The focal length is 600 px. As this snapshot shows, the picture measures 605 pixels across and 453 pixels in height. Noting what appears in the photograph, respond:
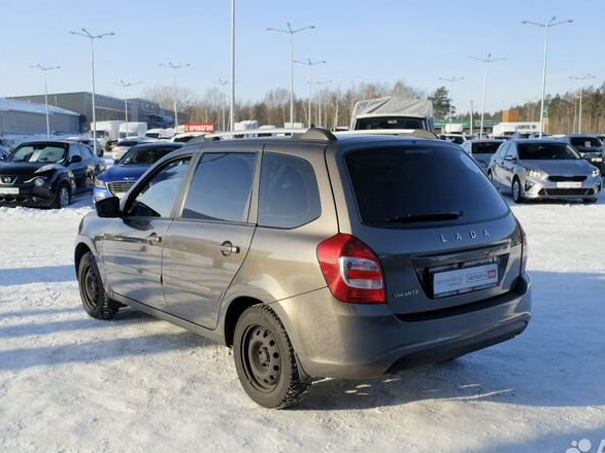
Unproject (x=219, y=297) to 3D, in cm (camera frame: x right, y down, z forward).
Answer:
(-57, 48, 407)

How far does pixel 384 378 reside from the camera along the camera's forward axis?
14.4ft

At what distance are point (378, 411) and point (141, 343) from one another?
2.29 metres

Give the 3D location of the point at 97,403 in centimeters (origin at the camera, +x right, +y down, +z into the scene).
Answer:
(-135, 116, 394)

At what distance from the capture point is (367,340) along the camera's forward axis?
10.8 feet

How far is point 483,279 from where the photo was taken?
3.80m

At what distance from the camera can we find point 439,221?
3.63 metres

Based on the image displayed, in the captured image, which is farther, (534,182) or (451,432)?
(534,182)

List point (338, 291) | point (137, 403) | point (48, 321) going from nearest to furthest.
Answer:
point (338, 291) < point (137, 403) < point (48, 321)

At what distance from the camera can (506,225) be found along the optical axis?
4038 mm

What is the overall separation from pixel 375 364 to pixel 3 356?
3.16 metres

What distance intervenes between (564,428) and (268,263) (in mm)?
2017

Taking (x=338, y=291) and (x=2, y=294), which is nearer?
(x=338, y=291)

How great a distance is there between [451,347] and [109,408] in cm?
220

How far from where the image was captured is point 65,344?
5103 millimetres

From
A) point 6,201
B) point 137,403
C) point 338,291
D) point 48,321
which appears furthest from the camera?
point 6,201

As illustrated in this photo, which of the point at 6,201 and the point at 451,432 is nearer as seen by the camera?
the point at 451,432

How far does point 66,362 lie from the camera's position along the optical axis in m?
4.68

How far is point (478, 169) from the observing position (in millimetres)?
4288

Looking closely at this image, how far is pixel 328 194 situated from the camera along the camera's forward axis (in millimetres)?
3504

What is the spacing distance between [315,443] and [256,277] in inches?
40.9

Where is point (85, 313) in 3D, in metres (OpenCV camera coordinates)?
(-2.18, 0.87, 6.01)

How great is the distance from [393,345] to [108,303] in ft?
10.8
